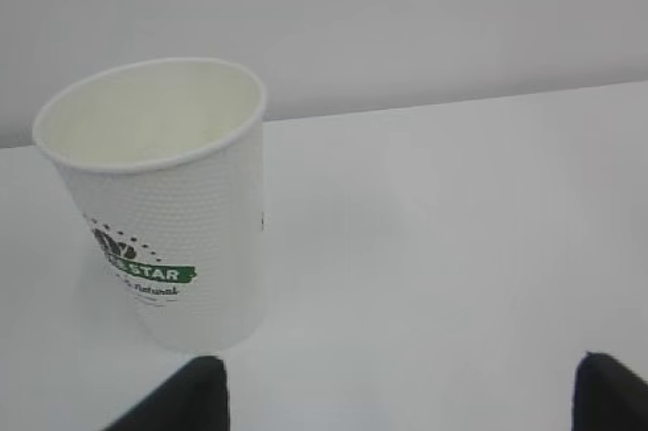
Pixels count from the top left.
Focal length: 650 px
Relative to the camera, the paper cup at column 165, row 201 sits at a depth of 23.9 cm.
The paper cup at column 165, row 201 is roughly 7.3 cm across.
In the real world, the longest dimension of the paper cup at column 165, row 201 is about 11.5 cm.
